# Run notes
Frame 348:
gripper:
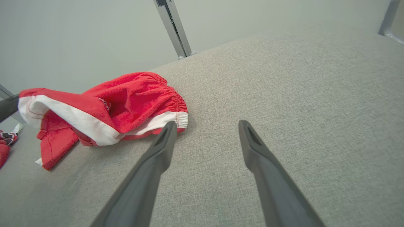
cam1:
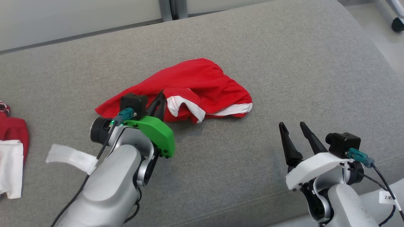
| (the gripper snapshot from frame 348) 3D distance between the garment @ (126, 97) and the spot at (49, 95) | 8.9 centimeters |
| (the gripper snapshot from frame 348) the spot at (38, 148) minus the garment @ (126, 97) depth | 10.1 centimeters |
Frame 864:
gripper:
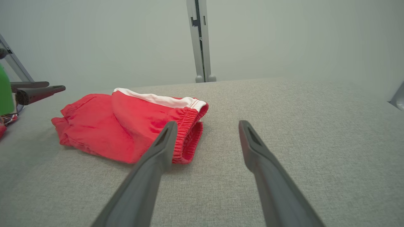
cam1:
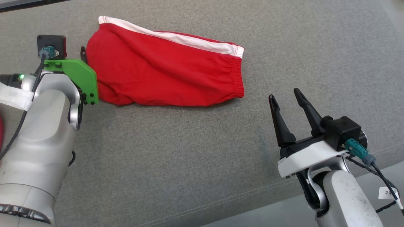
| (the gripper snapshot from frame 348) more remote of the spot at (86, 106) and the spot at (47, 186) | The spot at (47, 186) |
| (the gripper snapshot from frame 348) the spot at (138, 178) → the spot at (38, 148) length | 42.8 centimeters |
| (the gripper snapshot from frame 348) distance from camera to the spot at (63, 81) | 82.7 centimeters |
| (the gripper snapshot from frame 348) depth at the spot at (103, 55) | 76.1 centimeters |
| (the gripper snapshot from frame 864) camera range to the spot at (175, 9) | 64.6 centimeters |
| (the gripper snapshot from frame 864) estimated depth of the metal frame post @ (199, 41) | 72.1 centimeters |
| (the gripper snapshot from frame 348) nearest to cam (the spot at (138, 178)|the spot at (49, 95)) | The spot at (138, 178) |
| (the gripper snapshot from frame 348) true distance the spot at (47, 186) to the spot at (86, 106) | 17.3 centimeters |
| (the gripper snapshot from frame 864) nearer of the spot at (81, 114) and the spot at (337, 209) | The spot at (337, 209) |
